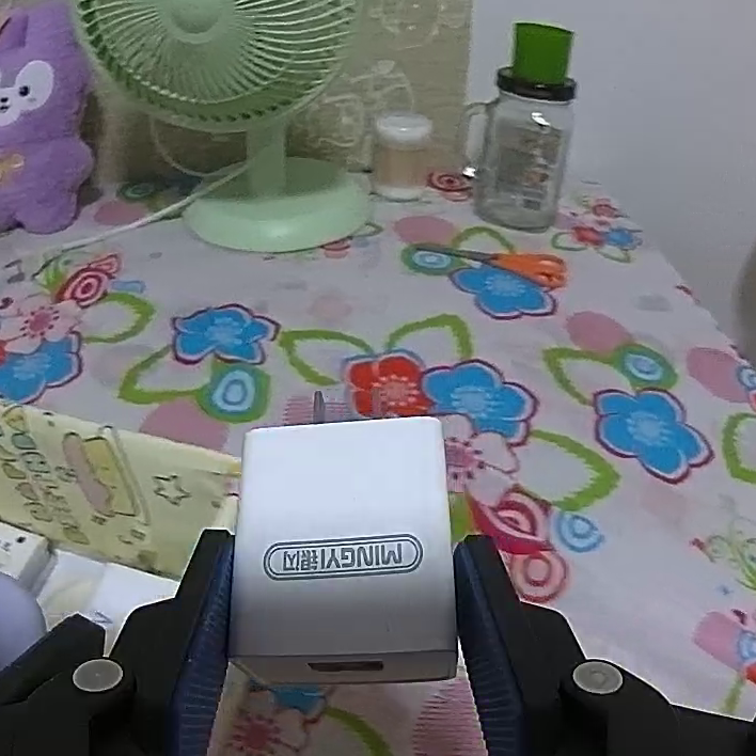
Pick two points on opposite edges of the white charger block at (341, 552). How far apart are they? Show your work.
True span ≈ 3.6 cm
Edges: (234, 557), (450, 547)
Span in pixels = √((450 - 234)² + (557 - 547)²) = 216 px
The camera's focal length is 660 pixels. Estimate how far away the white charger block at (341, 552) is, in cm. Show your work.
Distance from the camera = focal length · true span / span in pixels = 660 · 3.6 / 216 = 11.0 cm
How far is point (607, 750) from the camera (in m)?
0.06
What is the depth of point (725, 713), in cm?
23.6
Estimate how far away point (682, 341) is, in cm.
45.6
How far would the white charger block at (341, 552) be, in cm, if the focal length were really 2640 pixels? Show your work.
Distance from the camera = focal length · true span / span in pixels = 2640 · 3.6 / 216 = 44.0 cm
